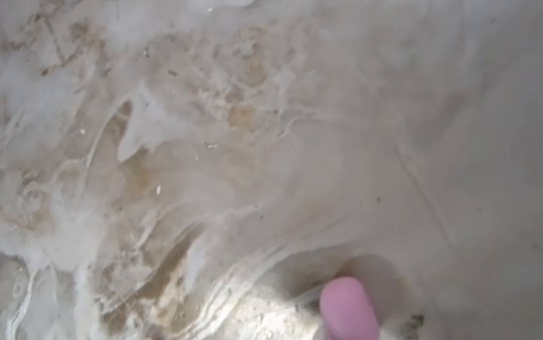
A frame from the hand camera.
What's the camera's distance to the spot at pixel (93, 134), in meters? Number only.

0.149

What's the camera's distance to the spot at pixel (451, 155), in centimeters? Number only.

10.0

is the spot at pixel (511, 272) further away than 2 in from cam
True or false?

true

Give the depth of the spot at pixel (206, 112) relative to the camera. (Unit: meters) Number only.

0.128

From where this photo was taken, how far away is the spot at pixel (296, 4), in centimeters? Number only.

11.4

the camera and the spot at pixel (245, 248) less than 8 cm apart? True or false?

false

